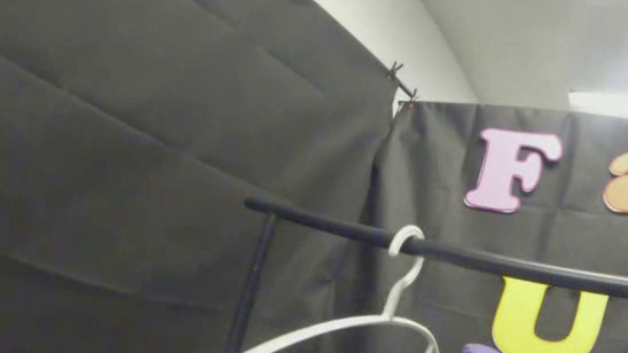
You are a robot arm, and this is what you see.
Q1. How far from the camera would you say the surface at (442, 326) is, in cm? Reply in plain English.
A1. Seen from the camera, the surface at (442, 326) lies at a depth of 80.0 centimetres.

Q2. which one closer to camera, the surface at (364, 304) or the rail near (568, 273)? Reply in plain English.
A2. The nearer to the camera, of the surface at (364, 304) and the rail near (568, 273), is the rail near (568, 273).

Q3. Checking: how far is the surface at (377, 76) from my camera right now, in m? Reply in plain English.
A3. Measured from the camera, the surface at (377, 76) is 1.345 metres away.

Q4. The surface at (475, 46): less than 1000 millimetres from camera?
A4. No.

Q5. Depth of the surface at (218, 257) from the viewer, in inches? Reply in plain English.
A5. In camera coordinates, the surface at (218, 257) has a depth of 34.4 inches.

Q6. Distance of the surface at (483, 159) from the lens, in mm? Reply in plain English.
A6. In camera coordinates, the surface at (483, 159) has a depth of 1022 millimetres.

